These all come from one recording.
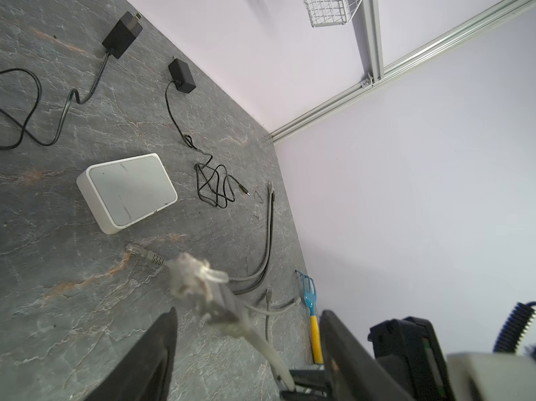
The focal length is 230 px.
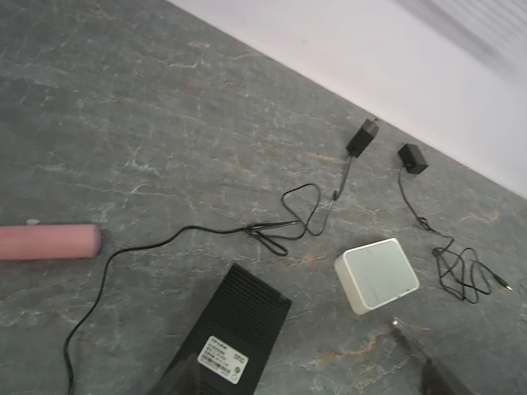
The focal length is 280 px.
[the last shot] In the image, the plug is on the right.
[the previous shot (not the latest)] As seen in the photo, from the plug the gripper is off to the right.
